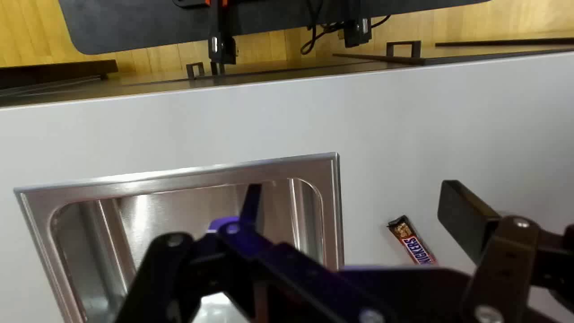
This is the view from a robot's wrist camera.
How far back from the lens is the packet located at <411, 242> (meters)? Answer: The packet located at <411, 242> is at a depth of 0.53 m.
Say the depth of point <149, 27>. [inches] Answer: The depth of point <149, 27> is 21 in.
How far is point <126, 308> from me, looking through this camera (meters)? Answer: The distance between the lens and point <126, 308> is 0.08 m.
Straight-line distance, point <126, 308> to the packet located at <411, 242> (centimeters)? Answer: A straight line from point <126, 308> to the packet located at <411, 242> would be 52 cm long.
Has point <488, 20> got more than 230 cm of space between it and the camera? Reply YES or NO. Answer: NO.
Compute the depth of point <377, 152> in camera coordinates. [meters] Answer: Point <377, 152> sits 0.50 m from the camera.
